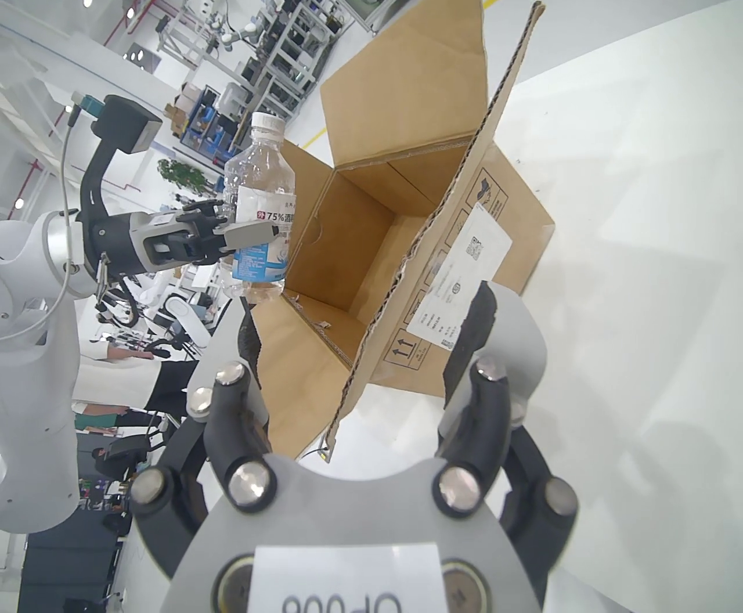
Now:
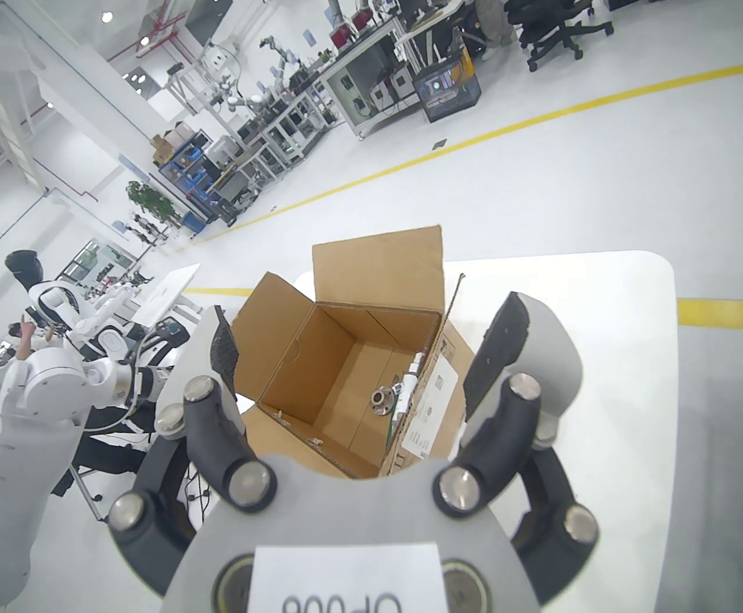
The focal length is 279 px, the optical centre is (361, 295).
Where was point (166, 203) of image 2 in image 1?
[197, 174]
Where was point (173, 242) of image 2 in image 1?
hidden
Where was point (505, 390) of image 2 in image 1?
on the gripper
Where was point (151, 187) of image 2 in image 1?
[179, 161]
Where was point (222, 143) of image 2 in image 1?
[230, 91]
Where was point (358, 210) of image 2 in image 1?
hidden
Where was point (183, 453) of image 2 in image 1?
on the gripper
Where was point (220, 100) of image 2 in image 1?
[216, 43]
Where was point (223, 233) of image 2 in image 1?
hidden
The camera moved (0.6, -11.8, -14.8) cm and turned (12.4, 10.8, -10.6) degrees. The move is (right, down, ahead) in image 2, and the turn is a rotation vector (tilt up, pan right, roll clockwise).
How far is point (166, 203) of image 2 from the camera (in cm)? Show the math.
In image 1: (197, 174)
Lens distortion: small
With the camera's turn undone = (197, 174) rotated by (-12.4, -10.8, 10.6) degrees = (157, 196)
Shift in x = 157 - 166 = -9 px, too small to triangulate
Depth by eye ~ 599.9 cm
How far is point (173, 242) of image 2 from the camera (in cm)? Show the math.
In image 1: hidden, so can't triangulate
Depth by eye ~ 641.4 cm
